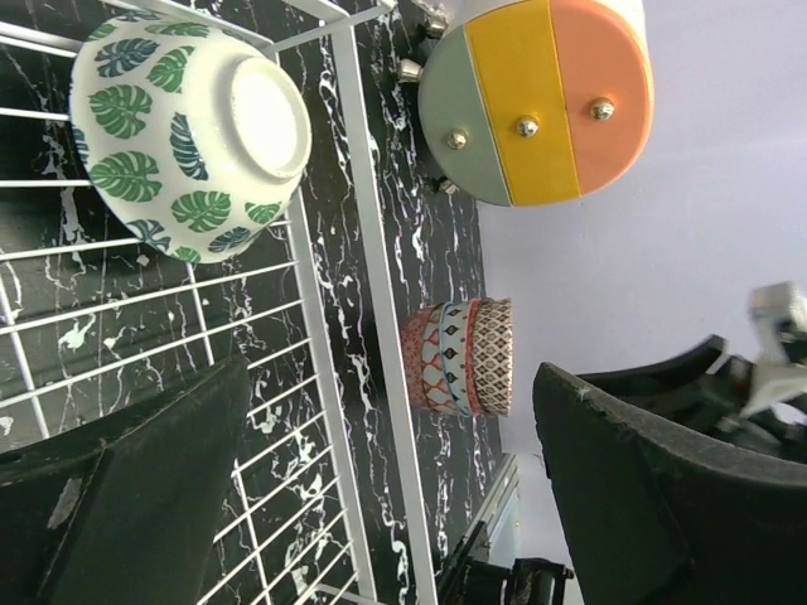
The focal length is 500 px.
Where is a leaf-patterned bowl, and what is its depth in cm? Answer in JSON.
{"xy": [192, 126], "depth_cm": 19.9}
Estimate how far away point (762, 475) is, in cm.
6.4
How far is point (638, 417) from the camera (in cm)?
9.7
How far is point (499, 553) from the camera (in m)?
0.84
